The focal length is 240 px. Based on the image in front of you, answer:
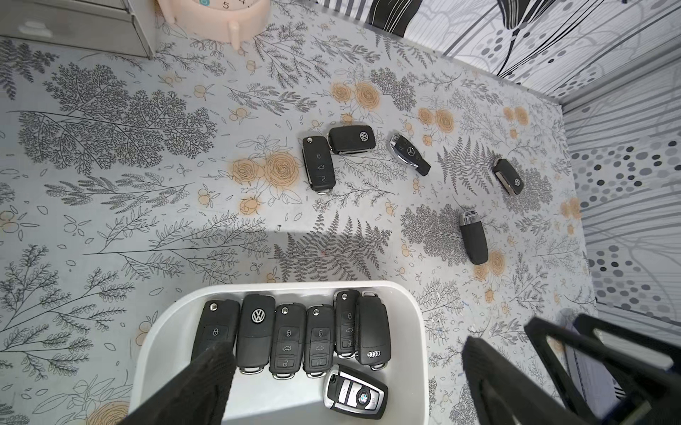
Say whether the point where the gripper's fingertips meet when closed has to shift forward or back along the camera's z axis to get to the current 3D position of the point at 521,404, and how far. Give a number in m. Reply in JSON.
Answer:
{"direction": "back", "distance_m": 0.032}

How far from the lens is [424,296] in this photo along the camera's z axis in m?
0.338

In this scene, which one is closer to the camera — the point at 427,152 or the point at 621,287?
the point at 427,152

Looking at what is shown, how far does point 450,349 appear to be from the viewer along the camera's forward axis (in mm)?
338

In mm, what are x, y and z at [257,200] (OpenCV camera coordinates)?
(-100, -15, 277)

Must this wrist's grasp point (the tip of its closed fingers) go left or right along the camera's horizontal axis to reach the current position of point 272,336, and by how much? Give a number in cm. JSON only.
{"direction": "left", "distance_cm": 7.3}

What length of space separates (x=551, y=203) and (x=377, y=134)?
40.1 centimetres

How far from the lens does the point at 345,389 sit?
0.260 metres

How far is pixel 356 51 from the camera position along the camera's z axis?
36.7 cm

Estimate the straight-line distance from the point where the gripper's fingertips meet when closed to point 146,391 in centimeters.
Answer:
17.6

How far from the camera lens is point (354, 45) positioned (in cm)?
36.7

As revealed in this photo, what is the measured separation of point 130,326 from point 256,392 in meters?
0.131

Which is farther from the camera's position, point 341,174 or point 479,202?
point 479,202

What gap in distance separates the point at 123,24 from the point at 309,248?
26.9 cm

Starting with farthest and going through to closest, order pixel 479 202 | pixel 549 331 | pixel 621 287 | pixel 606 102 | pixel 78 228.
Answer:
1. pixel 606 102
2. pixel 621 287
3. pixel 479 202
4. pixel 78 228
5. pixel 549 331

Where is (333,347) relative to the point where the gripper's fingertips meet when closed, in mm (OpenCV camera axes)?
(-11, 87, 167)

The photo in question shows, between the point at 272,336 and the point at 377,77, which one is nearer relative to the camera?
the point at 272,336

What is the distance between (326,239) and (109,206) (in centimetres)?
21.8

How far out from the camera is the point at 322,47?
0.345 meters

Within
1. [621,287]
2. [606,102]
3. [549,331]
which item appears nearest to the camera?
[549,331]

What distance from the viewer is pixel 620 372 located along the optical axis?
0.147 m

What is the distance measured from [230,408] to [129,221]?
0.196 metres

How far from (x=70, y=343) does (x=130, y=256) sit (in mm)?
75

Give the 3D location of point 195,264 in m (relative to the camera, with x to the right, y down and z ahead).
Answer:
(-0.152, 0.048, 0.244)

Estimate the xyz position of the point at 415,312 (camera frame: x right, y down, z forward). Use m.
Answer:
(0.075, 0.098, 0.255)

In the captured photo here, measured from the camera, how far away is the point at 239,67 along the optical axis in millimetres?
295

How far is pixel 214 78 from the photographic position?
0.924 ft
